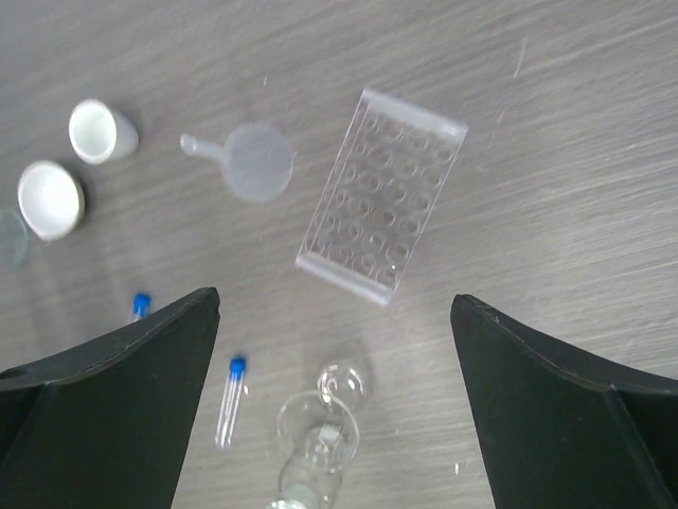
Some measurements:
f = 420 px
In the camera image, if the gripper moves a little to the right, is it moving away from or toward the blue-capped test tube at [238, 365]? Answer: away from
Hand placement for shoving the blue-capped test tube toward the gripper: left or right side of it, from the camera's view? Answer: left
